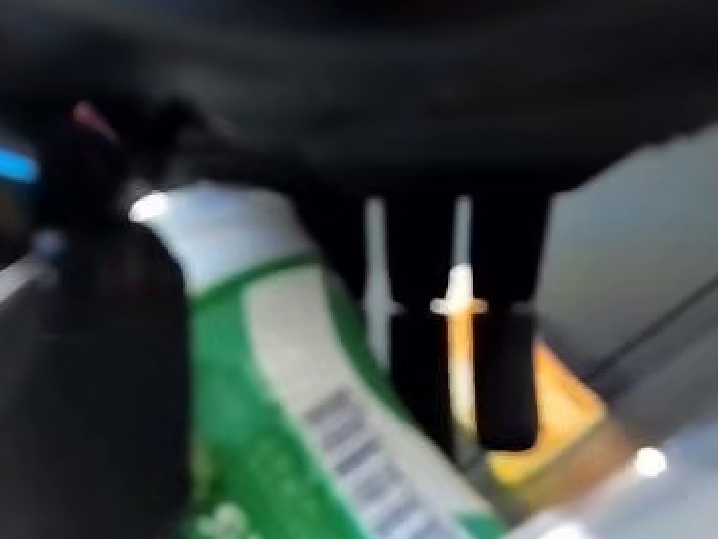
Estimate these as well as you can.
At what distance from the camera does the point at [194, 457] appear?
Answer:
about 8.4 centimetres
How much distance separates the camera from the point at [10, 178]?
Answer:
about 6.7 centimetres
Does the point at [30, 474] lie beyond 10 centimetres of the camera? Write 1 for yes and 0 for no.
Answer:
0
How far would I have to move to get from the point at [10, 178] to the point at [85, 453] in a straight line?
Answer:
about 3.0 centimetres
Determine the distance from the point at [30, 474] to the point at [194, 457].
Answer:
about 2.3 centimetres
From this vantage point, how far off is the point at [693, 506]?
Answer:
about 7.7 centimetres
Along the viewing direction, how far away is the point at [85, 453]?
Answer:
about 6.7 centimetres
